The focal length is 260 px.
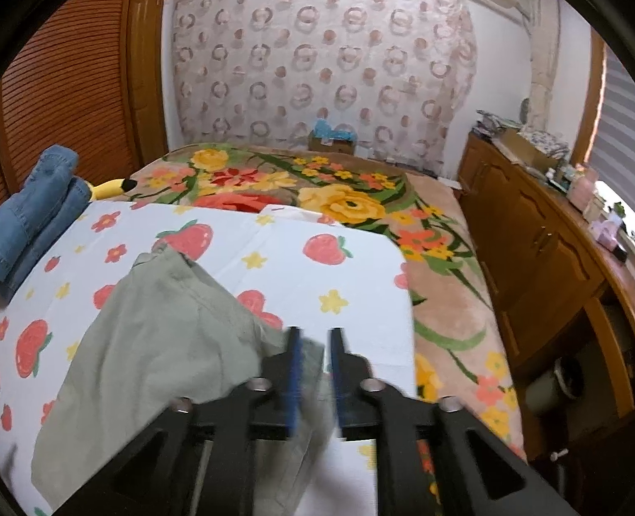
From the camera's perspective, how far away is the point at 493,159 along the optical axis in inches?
54.34

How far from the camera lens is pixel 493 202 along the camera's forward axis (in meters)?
1.376

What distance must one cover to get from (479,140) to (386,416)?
2074mm

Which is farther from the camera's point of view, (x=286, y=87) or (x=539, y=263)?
(x=286, y=87)

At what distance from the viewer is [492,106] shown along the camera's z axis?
4.902ft

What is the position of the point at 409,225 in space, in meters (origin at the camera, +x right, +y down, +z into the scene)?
(0.302, -0.109, 0.845)

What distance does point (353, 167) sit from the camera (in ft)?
4.123

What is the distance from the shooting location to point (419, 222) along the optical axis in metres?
0.869

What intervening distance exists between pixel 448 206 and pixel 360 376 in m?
1.148

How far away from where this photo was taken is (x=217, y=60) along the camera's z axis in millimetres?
1593

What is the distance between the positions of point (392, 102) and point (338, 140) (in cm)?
51.4

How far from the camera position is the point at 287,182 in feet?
3.408

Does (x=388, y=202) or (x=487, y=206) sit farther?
(x=487, y=206)

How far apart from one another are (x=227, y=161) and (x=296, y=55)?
115.5 centimetres

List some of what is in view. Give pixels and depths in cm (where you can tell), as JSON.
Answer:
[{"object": "floral blanket", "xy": [358, 204], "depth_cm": 95.3}, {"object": "wooden cabinet", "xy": [536, 254], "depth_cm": 96.8}, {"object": "pants", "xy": [159, 340]}]

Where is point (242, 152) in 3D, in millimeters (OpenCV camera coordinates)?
(-376, -541, 1257)

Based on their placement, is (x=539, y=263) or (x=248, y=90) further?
(x=248, y=90)

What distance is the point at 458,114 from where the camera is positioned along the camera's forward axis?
162.1 cm
